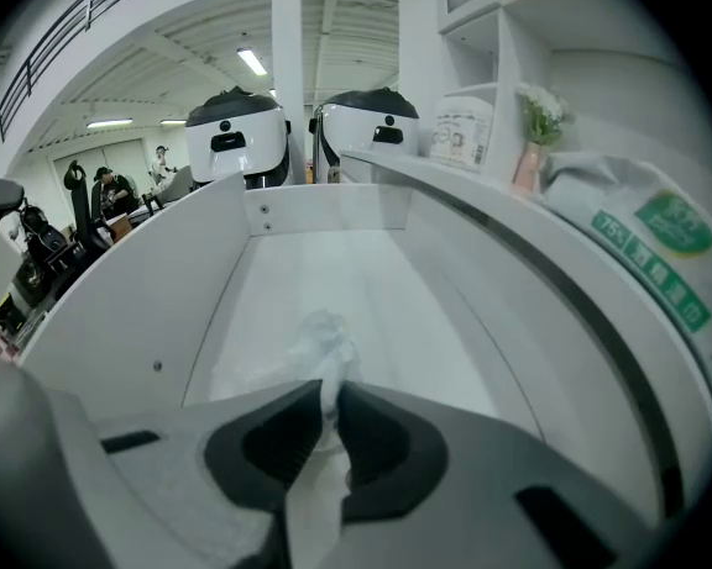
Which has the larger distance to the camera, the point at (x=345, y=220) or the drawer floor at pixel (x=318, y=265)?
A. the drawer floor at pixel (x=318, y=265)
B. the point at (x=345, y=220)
B
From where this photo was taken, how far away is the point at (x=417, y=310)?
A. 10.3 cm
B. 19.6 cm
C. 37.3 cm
B
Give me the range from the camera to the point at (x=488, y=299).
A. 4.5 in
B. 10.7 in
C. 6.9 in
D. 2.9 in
C
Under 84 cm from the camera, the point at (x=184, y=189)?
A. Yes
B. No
B
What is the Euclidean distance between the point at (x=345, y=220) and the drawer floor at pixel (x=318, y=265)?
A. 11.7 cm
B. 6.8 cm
A
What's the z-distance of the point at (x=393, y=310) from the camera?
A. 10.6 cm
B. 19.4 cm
B
